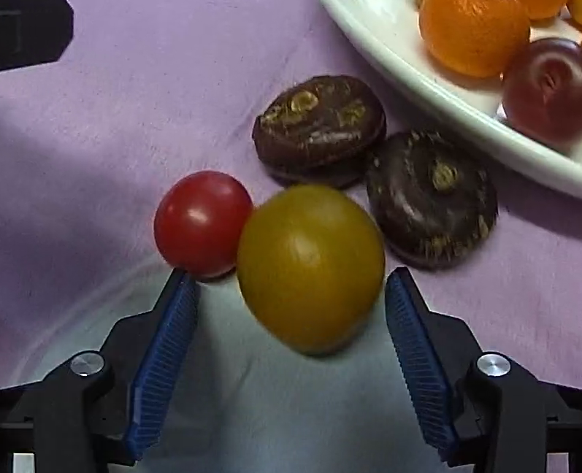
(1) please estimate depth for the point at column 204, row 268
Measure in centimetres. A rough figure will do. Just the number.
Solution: 12
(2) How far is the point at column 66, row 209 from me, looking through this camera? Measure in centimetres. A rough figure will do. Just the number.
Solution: 14
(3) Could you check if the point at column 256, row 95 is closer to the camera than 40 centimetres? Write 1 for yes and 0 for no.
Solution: 1
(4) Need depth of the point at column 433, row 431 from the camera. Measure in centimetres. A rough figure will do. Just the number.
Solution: 8
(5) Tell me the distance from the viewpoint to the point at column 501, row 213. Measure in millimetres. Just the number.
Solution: 141
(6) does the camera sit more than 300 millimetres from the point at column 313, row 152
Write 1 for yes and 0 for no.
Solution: 0
